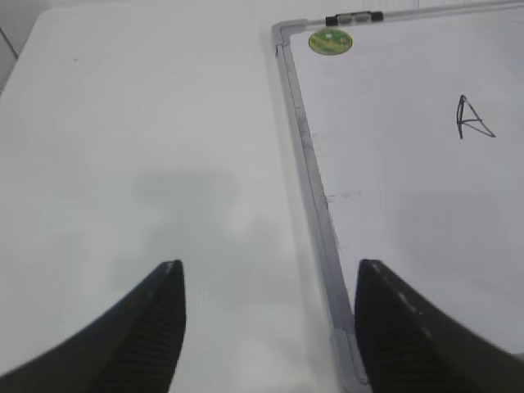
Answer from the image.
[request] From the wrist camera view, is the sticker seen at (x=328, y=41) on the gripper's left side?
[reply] no
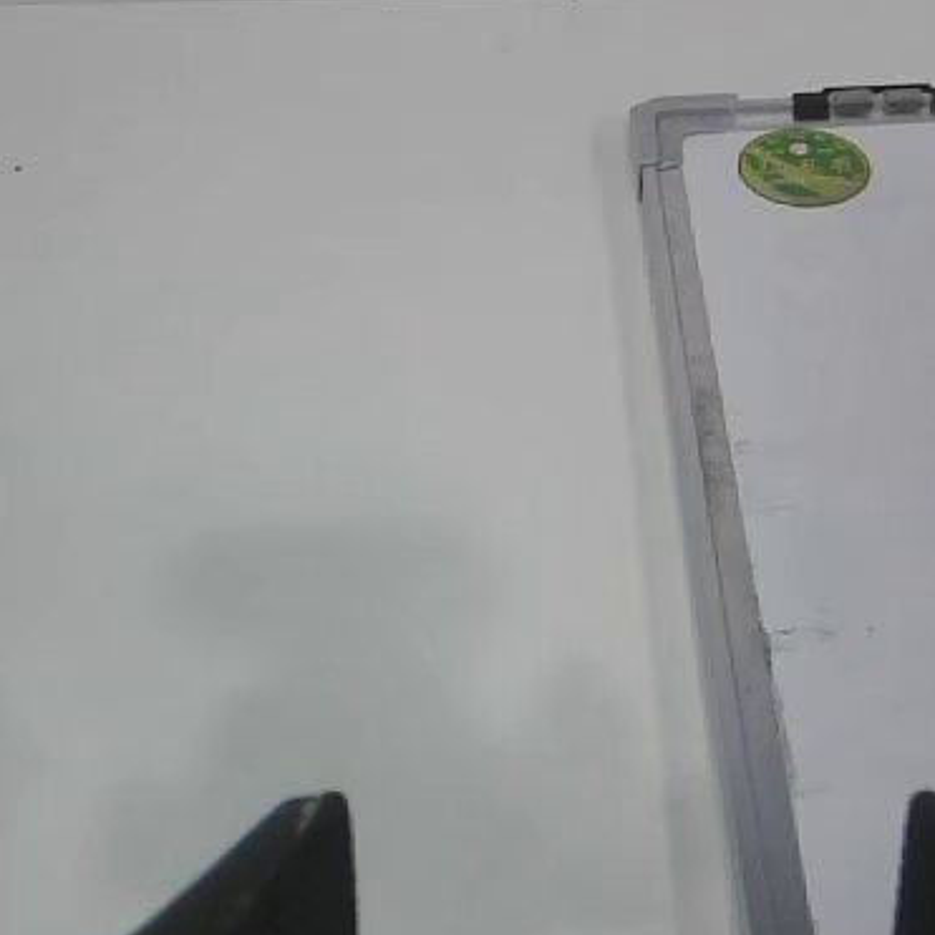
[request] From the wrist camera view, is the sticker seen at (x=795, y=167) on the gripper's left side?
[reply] no
